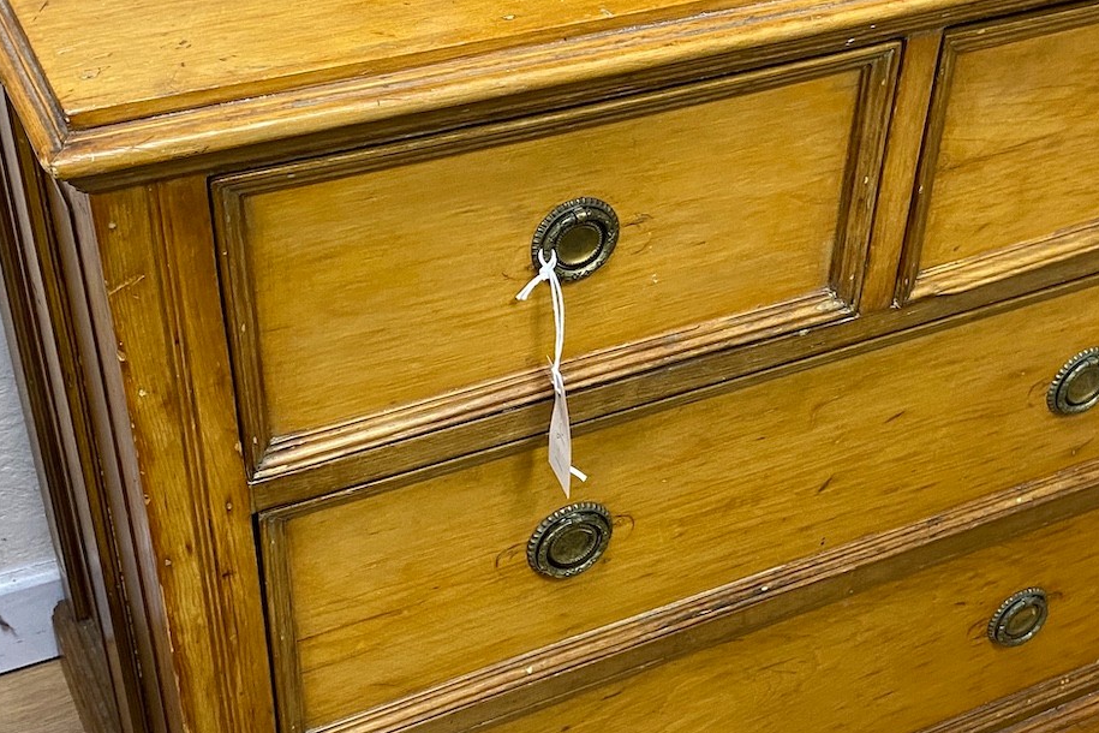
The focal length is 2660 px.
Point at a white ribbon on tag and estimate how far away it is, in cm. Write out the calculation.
Location: (554, 371)
Endpoints: (545, 252), (568, 495)
Size in the image = √((568 − 545)² + (495 − 252)²) = 244 px
Real size ≈ 15.1 cm
Depth = focal length × real size / size in the image = 2660 × 15.1 / 244 = 164.6 cm
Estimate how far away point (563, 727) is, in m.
1.890
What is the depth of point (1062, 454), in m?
1.990
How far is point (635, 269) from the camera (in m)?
1.649
